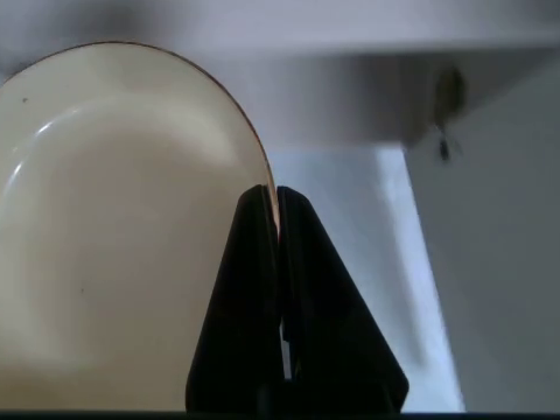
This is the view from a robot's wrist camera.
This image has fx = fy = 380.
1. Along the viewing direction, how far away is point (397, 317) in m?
0.690
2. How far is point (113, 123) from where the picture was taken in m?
0.169
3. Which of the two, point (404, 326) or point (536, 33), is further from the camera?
point (404, 326)
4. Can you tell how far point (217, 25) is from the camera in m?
0.275
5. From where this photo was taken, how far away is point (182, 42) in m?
0.273
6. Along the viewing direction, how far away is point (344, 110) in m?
0.590
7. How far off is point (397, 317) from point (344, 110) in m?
0.369
